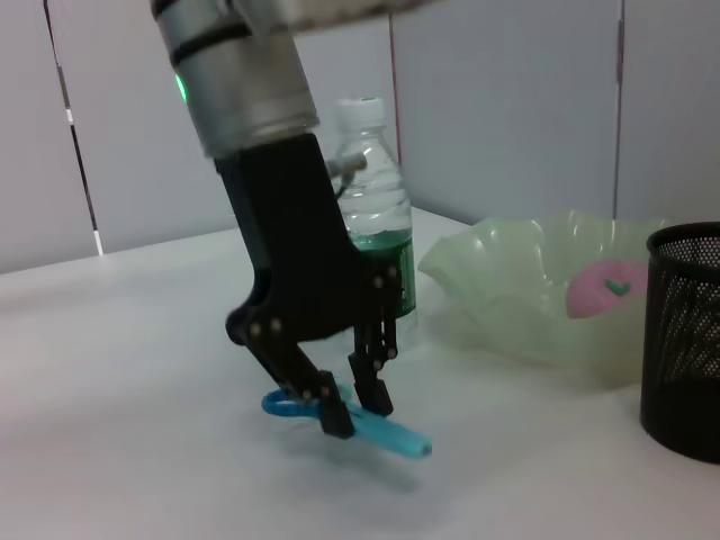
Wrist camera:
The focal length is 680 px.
[INFO] the spot at pixel (545, 224) distance from viewpoint: 57.1 cm
[INFO] viewer distance to the spot at pixel (419, 289): 61.2 cm
[INFO] sensor-to-spot at pixel (554, 203) distance: 66.9 cm
[INFO] more distant of the spot at pixel (461, 200) / the spot at pixel (487, 380): the spot at pixel (461, 200)
[INFO] sensor-to-spot at pixel (163, 162) distance: 80.7 cm
[INFO] the spot at pixel (140, 380) camera depth: 48.3 cm
